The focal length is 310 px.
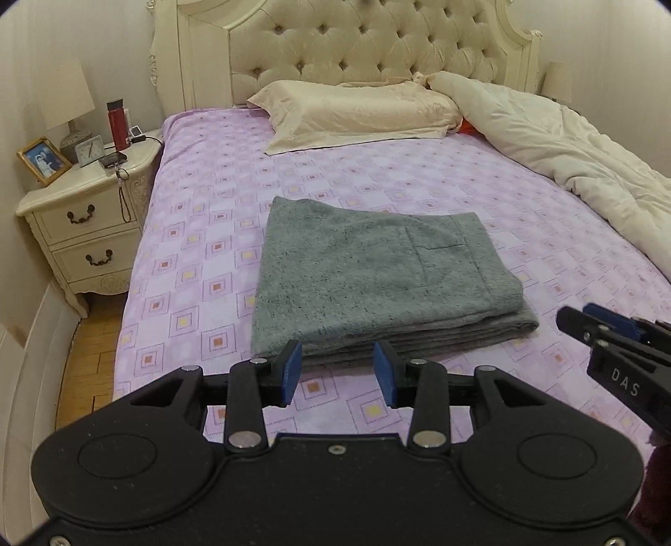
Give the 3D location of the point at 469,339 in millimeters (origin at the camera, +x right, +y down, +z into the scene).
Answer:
(131, 64, 293)

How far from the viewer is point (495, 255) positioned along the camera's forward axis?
349mm

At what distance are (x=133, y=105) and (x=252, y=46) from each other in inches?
19.89

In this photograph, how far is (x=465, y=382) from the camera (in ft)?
0.297

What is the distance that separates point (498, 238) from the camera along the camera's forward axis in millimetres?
456

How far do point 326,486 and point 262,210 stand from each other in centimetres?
48.6

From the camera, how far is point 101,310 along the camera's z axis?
3.395ft

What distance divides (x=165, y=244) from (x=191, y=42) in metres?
0.891

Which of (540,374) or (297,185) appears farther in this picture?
(297,185)

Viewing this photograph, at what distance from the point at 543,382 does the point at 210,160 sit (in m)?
0.784

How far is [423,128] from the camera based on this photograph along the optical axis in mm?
879

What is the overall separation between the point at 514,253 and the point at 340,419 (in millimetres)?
359

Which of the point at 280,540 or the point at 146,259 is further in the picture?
the point at 146,259

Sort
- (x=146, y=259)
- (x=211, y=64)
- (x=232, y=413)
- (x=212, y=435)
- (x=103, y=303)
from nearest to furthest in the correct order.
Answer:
(x=232, y=413) < (x=212, y=435) < (x=146, y=259) < (x=211, y=64) < (x=103, y=303)

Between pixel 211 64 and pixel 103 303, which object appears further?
pixel 103 303

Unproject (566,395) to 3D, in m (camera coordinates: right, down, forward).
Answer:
(0.238, 0.125, 0.248)

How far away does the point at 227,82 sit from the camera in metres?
0.943

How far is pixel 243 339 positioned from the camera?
304 millimetres

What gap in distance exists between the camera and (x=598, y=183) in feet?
1.900

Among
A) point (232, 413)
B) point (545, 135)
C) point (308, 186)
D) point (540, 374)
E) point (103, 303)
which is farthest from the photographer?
point (103, 303)

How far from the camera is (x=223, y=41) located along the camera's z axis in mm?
829

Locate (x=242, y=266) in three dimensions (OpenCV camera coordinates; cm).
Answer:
(-12.5, -1.3, 38.9)

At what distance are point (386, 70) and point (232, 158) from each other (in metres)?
0.815
